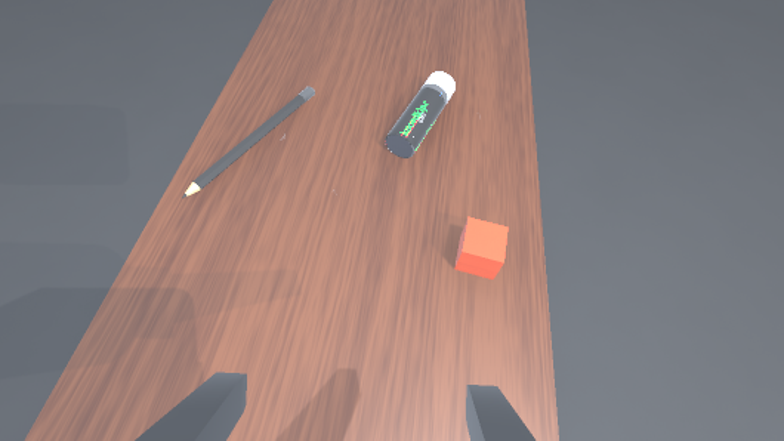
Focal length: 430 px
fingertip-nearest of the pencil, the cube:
the cube
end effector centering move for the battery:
right by 1.0 inches / up by 3.4 inches
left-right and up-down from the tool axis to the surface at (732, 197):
right by 8.9 inches / up by 1.3 inches
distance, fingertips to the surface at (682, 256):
9.1 inches
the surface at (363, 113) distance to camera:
12.0 inches
